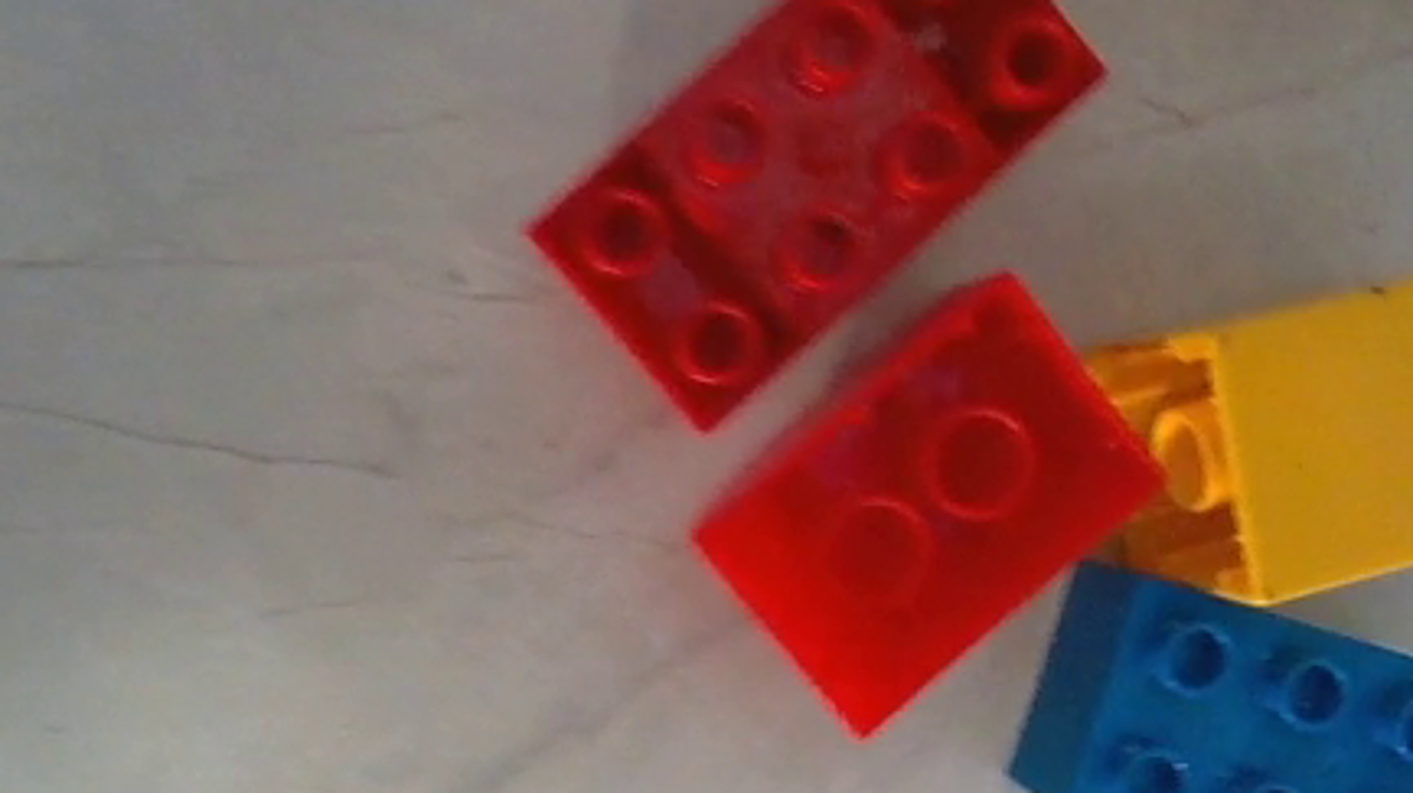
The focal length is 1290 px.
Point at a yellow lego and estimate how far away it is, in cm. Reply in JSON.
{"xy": [1365, 432], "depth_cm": 14.2}
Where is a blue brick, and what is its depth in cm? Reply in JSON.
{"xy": [1209, 726], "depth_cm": 15.8}
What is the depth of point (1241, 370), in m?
0.140
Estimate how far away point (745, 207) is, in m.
0.145
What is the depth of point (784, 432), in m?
0.159
